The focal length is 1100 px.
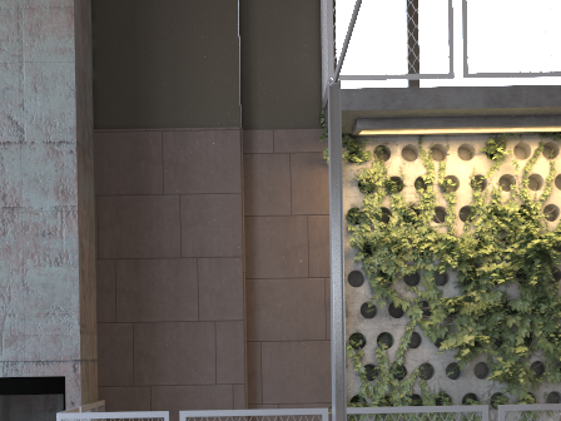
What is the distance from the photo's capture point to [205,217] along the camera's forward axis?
8722 mm

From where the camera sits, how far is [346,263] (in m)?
8.95

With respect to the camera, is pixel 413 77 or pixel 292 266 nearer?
pixel 413 77

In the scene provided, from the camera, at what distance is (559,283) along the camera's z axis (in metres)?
8.96

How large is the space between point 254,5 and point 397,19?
1.17 metres

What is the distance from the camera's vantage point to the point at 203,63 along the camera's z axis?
29.2 ft

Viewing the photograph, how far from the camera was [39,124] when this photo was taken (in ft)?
26.2

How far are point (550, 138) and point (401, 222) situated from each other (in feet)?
4.58

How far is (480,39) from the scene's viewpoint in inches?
364

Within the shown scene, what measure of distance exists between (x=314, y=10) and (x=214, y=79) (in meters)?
1.00

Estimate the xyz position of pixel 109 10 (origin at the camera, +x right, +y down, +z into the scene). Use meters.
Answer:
(-1.35, -1.56, 8.94)

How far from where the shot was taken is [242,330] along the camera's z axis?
8615 mm

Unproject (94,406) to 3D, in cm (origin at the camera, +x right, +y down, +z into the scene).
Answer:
(-137, 144, 796)

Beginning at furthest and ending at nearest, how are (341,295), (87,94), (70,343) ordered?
(87,94) > (70,343) > (341,295)

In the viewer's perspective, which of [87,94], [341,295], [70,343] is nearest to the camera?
[341,295]

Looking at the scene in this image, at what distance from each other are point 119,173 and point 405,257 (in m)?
2.38

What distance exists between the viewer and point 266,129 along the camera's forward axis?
8.96 m

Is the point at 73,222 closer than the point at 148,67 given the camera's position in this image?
Yes

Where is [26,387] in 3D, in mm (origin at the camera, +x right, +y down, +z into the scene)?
(-1834, 1277, 7828)

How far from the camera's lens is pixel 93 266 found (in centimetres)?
854

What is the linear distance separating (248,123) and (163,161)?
2.48 feet

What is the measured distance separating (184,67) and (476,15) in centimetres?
243

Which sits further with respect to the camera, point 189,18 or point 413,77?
point 189,18
